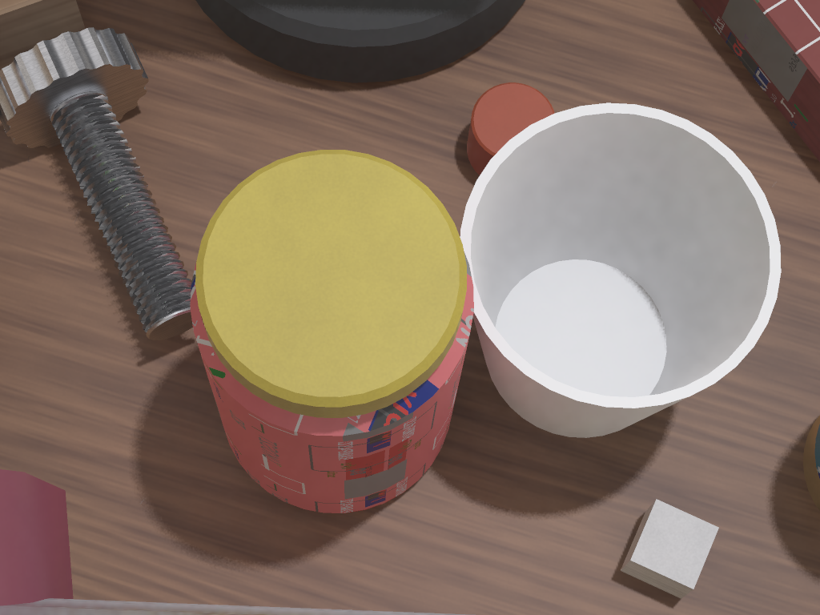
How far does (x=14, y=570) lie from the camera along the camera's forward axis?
1.155ft

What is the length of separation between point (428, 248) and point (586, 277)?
0.143 meters

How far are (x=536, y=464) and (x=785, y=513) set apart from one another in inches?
3.12

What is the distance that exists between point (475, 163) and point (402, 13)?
0.055m

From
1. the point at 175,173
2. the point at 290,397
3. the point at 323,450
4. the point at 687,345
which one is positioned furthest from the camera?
the point at 175,173

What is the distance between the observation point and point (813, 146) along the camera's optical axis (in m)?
0.575

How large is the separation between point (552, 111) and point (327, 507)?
14.5cm

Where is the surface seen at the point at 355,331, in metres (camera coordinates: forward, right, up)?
(0.420, -0.013, -0.006)

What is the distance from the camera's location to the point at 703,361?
499 millimetres

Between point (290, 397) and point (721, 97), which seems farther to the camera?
point (721, 97)

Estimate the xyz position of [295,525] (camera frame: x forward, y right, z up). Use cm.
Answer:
(53.7, -3.5, -6.8)

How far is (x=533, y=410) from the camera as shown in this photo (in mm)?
516

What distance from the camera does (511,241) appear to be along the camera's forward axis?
1.725 feet

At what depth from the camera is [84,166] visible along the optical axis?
53.7 cm

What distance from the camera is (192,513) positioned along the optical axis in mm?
537

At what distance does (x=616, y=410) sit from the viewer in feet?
1.521

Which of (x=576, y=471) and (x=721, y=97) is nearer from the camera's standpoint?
(x=576, y=471)

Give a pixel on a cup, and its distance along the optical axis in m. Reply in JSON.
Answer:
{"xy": [616, 266], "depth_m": 0.560}

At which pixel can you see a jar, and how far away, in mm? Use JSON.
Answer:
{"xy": [333, 327], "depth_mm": 420}
